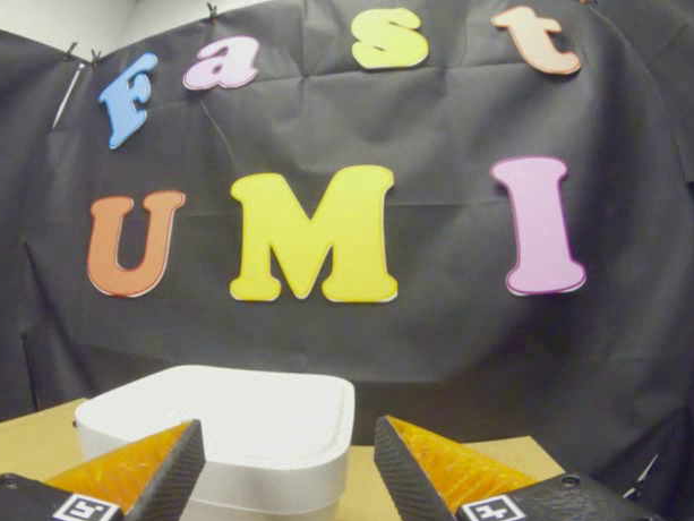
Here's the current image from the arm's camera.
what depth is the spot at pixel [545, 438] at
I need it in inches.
23.5

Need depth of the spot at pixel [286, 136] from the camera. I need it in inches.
29.5

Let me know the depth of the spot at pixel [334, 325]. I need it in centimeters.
68.3

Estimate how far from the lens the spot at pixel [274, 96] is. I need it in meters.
0.778

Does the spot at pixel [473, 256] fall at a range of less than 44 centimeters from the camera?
no

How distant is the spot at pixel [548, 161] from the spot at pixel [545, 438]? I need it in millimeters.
641

